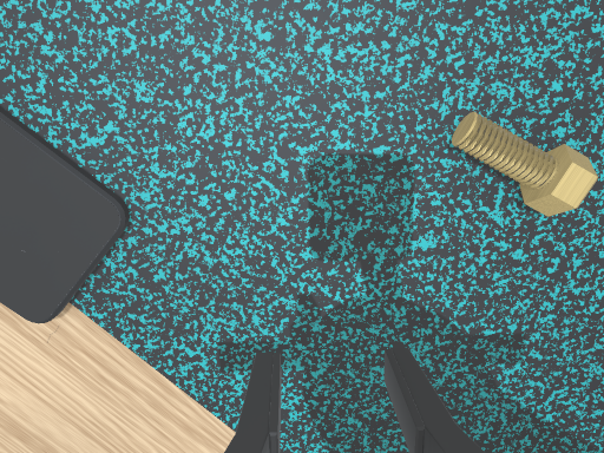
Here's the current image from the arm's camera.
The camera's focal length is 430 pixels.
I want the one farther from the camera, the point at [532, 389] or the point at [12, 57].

The more distant is the point at [532, 389].

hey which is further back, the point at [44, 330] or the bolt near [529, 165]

The point at [44, 330], by depth.

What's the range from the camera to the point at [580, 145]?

It's 0.191 m away.

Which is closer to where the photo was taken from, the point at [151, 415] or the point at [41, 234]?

Should be the point at [41, 234].

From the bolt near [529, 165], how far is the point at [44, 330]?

0.237 m

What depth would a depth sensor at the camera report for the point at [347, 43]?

About 0.179 m.

